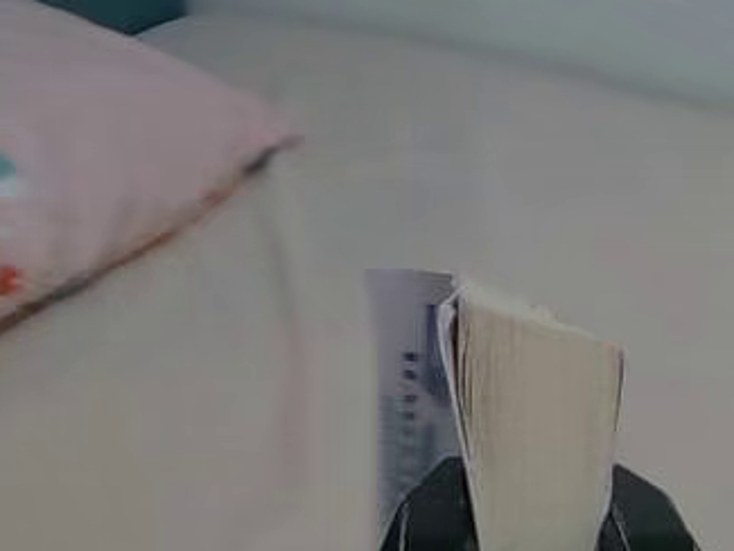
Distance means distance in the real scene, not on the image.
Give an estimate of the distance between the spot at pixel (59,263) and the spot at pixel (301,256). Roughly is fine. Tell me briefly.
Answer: Roughly 188 millimeters.
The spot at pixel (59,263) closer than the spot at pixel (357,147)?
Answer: yep
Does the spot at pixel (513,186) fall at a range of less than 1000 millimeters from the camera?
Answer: yep
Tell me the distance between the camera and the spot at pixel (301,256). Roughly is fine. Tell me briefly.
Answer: Close to 794 millimeters.
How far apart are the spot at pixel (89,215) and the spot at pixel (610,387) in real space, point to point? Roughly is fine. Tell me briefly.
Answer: 733 millimeters
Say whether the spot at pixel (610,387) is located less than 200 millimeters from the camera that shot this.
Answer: yep
